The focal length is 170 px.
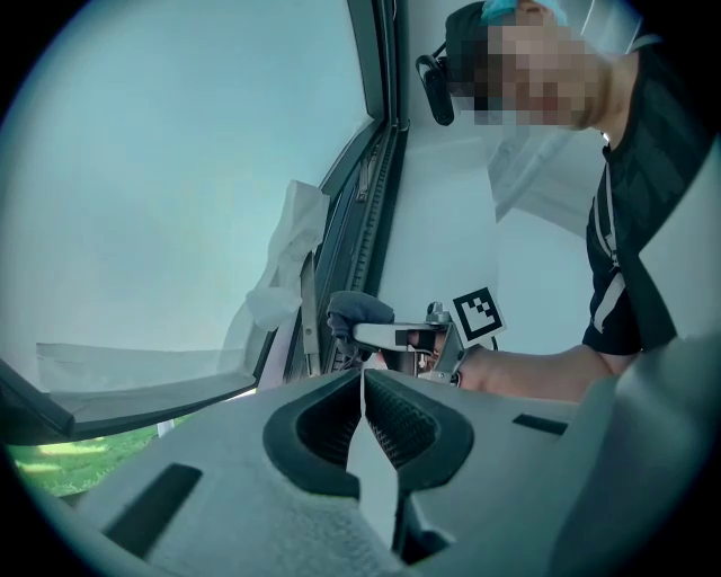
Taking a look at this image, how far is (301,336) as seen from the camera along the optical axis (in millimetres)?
327

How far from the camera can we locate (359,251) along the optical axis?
313mm

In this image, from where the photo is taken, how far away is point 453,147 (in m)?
0.417

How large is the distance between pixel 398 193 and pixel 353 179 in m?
0.118

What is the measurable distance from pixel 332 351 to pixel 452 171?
54.2cm

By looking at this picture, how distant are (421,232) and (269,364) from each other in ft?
1.514

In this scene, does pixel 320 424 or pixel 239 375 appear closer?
pixel 320 424

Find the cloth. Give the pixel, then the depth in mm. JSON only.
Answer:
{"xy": [359, 309], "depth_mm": 221}

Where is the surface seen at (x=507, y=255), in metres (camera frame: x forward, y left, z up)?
(0.936, -1.002, 0.211)

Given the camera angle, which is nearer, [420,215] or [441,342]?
[441,342]

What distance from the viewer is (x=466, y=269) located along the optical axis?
12.89 inches

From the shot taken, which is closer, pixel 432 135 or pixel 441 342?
pixel 441 342

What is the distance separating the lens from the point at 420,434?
2.24 inches

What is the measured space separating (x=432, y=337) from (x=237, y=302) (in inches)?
11.60

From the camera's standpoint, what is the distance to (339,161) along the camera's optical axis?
14.16 inches

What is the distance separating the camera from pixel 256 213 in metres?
0.224

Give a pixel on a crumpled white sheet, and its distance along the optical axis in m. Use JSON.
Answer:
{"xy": [282, 264], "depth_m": 0.262}

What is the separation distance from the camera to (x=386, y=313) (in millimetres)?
232

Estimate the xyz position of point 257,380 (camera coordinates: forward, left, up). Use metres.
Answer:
(0.275, 0.199, -0.183)
